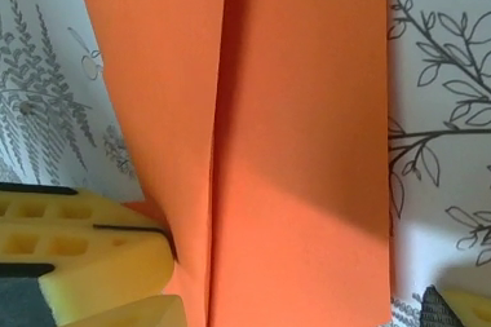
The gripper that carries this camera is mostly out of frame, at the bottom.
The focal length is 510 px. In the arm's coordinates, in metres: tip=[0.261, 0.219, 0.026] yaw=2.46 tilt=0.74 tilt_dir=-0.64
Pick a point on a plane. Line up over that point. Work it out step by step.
Plane: pixel (271, 70)
Spot straight below the gripper: (355, 271)
Gap right in the picture ~ -0.021 m
Gap up in the picture ~ 0.040 m
Picture right, in the arm's axes = (cos(yaw), sin(yaw)) = (cos(2.46), sin(2.46)) = (-0.777, 0.630)
Picture up, in the arm's axes = (-sin(yaw), cos(yaw)) = (-0.630, -0.777)
Move = gap right * picture right + gap up * picture up = -0.021 * (-0.777, 0.630) + 0.040 * (-0.630, -0.777) = (-0.009, -0.044) m
New position = tip + move = (0.261, 0.219) + (-0.009, -0.044) = (0.252, 0.175) m
Length of the move = sqrt((-0.009)**2 + (-0.044)**2) = 0.045 m
Lined up already (within 0.02 m)? 0.045 >= 0.02, so no
